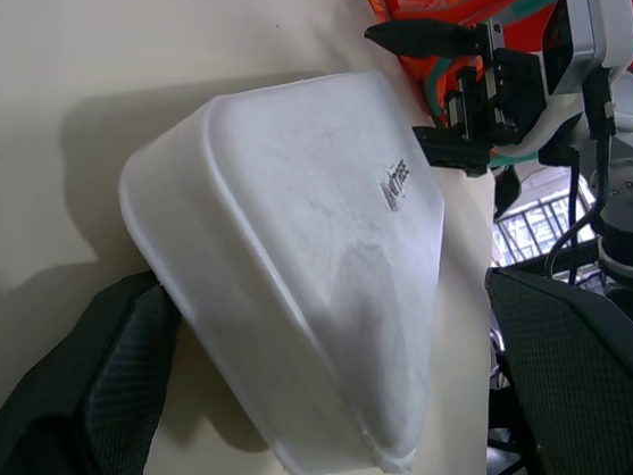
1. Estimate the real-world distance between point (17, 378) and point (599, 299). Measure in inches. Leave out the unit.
4
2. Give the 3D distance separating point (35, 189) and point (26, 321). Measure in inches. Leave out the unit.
1
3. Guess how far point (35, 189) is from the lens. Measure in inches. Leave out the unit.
3
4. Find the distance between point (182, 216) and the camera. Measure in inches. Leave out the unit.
3
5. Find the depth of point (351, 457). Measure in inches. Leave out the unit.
3
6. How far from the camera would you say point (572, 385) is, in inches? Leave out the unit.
3
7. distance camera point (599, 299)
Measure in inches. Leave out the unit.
3
